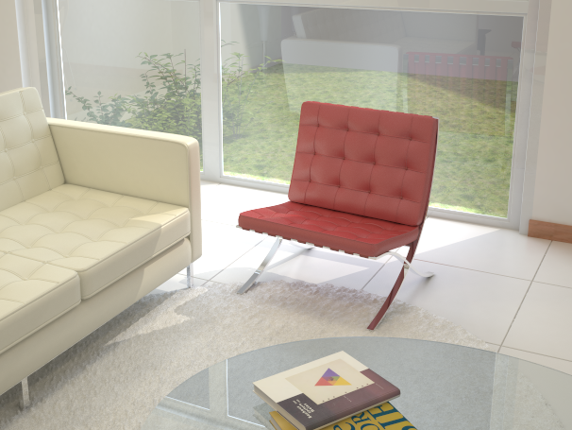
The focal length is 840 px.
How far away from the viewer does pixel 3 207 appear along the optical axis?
3.71 m

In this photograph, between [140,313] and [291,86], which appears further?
[291,86]

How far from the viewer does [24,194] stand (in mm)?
3823

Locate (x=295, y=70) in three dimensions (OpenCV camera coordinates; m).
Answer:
(0.06, -0.88, 5.03)

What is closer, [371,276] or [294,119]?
[371,276]

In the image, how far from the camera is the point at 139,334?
3.56 meters

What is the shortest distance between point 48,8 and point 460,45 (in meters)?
2.88

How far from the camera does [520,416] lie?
7.70 feet

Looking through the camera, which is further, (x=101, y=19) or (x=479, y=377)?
(x=101, y=19)

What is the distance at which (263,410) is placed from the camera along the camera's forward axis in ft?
7.72

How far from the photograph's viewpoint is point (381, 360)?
2613 mm

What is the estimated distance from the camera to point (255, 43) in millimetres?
5087

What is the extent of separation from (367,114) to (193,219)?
0.96m

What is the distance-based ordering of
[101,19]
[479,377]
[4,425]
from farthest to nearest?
[101,19] > [4,425] > [479,377]

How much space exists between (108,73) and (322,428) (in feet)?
13.0

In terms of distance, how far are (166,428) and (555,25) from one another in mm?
3018

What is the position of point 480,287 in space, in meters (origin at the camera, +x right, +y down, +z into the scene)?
(0.92, 0.34, 4.05)

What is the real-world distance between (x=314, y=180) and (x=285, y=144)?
1142 mm

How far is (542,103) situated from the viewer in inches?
173

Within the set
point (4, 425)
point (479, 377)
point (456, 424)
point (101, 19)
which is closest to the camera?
point (456, 424)

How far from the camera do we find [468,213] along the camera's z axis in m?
4.84

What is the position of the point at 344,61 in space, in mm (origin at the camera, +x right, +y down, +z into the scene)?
(340, -897, 4875)

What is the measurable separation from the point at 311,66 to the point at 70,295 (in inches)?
95.8
